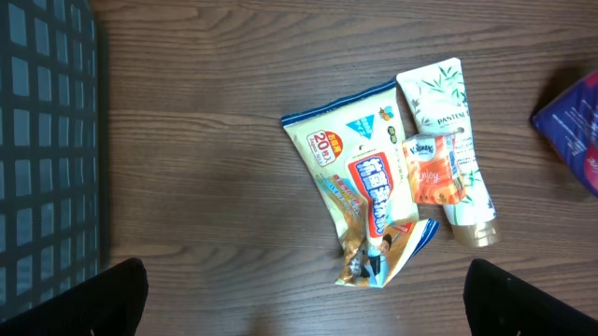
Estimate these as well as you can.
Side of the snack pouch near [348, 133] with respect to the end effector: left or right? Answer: right
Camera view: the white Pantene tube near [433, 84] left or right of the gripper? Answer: right
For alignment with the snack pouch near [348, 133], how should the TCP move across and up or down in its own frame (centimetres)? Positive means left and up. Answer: -5.2, -3.7
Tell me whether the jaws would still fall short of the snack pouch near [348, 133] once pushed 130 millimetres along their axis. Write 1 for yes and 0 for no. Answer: 1
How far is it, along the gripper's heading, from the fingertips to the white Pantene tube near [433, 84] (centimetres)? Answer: 28.0
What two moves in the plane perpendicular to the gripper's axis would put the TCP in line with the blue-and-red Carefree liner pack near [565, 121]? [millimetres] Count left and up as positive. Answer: -284, -24
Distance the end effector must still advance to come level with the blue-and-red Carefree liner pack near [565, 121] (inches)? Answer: 9.5
